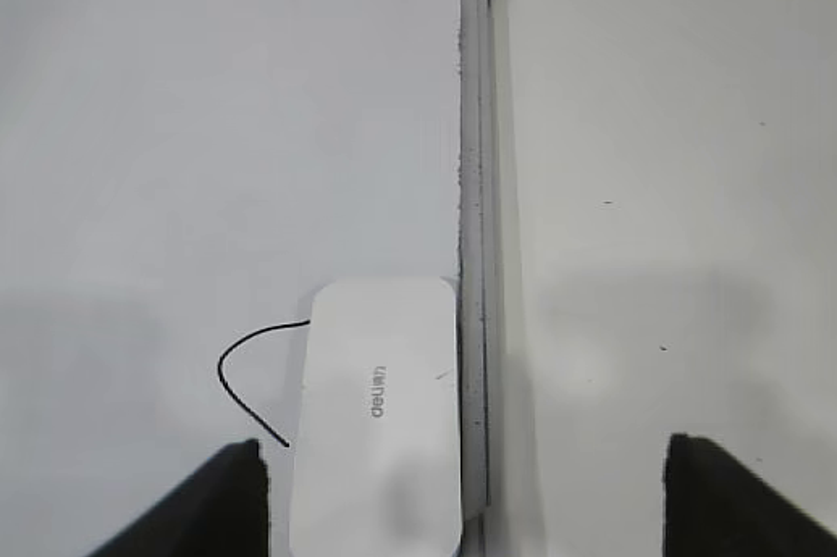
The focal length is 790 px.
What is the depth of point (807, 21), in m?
0.50
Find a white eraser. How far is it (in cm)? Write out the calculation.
Position in the image: (382, 431)
Endpoints: (298, 431), (459, 431)
Apparent size = 459 − 298 = 161 px
Real size ≈ 6.1 cm
Depth = focal length × real size / apparent size = 790 × 6.1 / 161 = 29.9 cm
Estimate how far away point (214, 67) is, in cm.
48.2
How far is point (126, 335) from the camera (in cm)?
36.8
